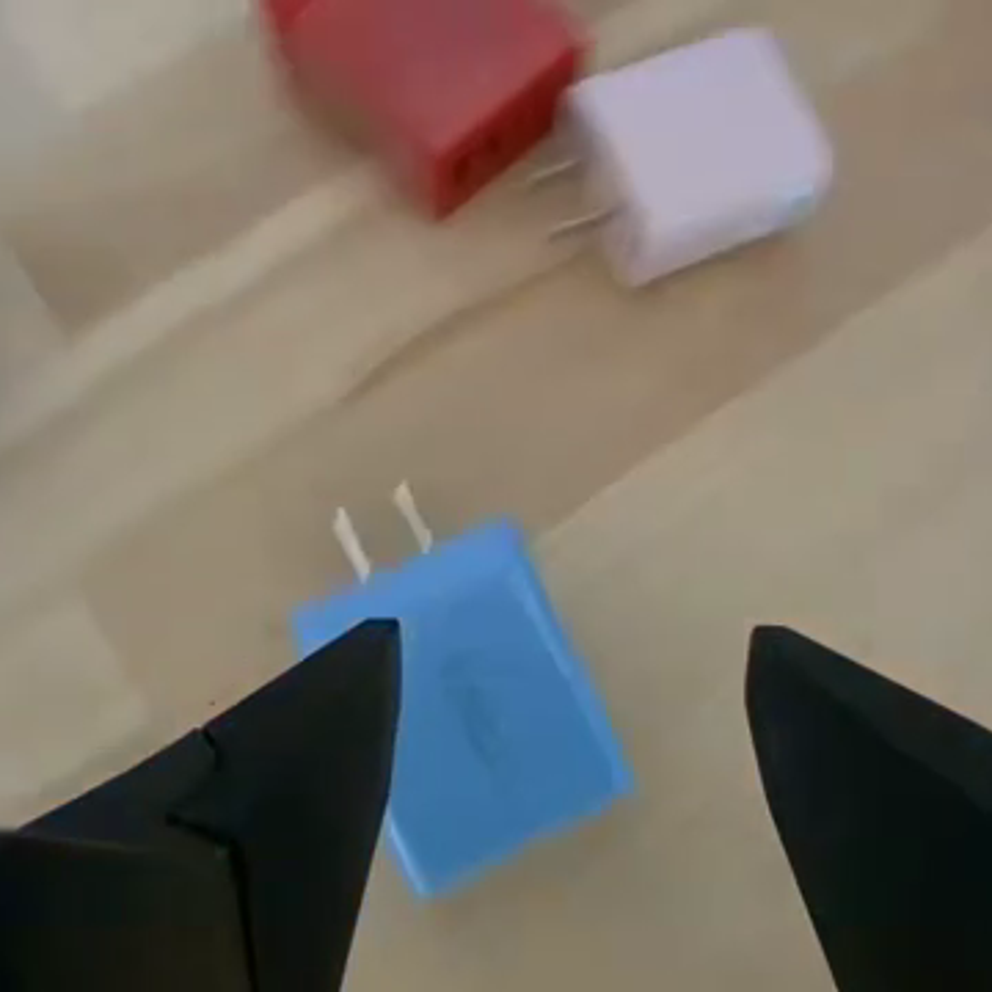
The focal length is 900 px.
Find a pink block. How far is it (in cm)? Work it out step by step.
Position in the image: (704, 152)
Edge pixels: (597, 187), (817, 114)
Size in pixels = sqrt((817 - 597)^2 + (187 - 114)^2) = 232 px
Physical size: about 4.9 cm
Distance = focal length * physical size / size in pixels = 900 * 4.9 / 232 = 19.0 cm
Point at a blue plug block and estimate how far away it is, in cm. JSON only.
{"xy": [478, 701], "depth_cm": 15.8}
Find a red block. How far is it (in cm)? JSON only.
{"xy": [420, 78], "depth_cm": 18.2}
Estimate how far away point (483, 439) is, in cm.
19.6
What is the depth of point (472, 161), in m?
0.19
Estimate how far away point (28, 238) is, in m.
0.20
